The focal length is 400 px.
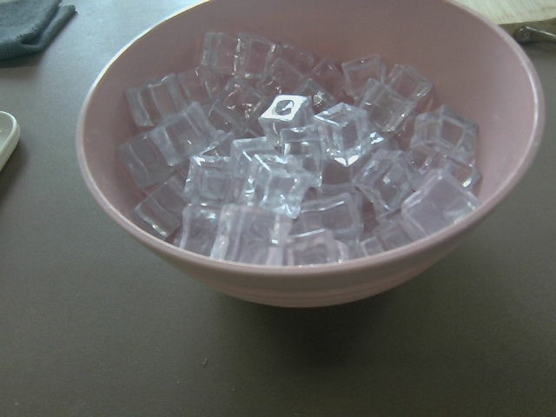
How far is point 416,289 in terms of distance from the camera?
0.218m

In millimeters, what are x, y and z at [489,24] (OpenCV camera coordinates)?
(101, -89, 193)

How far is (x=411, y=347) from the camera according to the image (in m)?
0.200

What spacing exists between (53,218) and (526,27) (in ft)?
1.297

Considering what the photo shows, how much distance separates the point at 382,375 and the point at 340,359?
2.1 cm

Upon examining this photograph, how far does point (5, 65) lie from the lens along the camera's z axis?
401mm

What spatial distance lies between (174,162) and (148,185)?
0.017 m

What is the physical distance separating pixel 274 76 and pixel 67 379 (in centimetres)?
20.2

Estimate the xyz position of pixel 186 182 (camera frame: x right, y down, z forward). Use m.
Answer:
(-0.044, -0.013, 0.194)

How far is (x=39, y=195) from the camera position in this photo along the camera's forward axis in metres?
0.287

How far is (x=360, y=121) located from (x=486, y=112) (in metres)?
0.061

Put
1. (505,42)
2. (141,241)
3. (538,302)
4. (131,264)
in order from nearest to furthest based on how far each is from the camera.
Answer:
(141,241) < (505,42) < (538,302) < (131,264)

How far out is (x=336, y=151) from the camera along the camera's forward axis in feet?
0.670

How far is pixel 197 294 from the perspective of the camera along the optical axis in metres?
0.228

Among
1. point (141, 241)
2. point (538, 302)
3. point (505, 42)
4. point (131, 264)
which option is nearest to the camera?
point (141, 241)

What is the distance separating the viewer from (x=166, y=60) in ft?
0.755

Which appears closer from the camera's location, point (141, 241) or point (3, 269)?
point (141, 241)

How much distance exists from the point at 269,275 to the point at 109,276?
15.5 cm

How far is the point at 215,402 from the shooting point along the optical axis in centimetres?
19.3

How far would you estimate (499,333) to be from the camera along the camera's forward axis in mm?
200

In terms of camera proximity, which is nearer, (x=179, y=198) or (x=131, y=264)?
(x=179, y=198)

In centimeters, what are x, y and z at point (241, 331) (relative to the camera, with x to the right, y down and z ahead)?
(-1.9, 6.3, 21.3)

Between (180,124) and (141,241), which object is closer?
(141,241)
